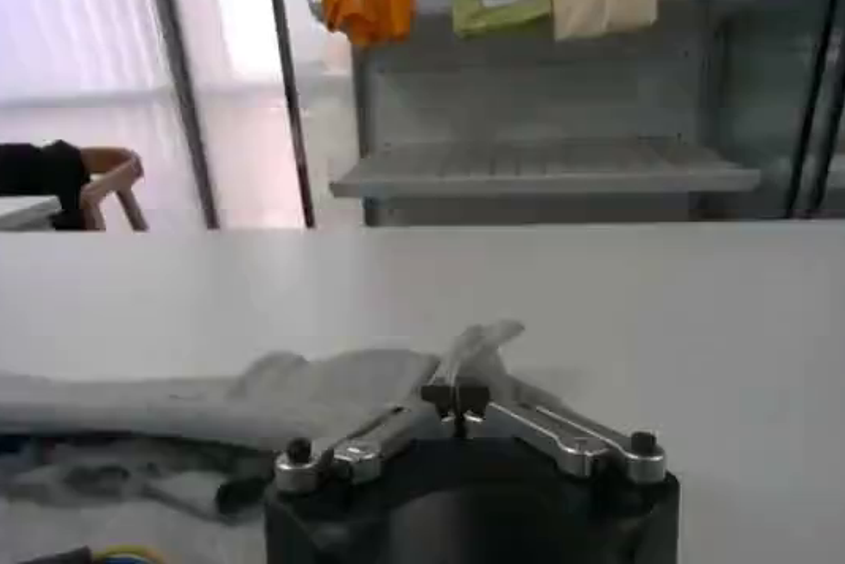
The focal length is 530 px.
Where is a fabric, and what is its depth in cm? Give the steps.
Pixel: (602, 8)
Edges: (553, 10), (657, 10)
Apparent size = 657 - 553 = 104 px
Real size ≈ 19.1 cm
Depth = focal length · real size / apparent size = 530 · 19.1 / 104 = 97.3 cm
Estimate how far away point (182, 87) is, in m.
1.760
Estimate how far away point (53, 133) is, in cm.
192.7
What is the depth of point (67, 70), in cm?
182.7
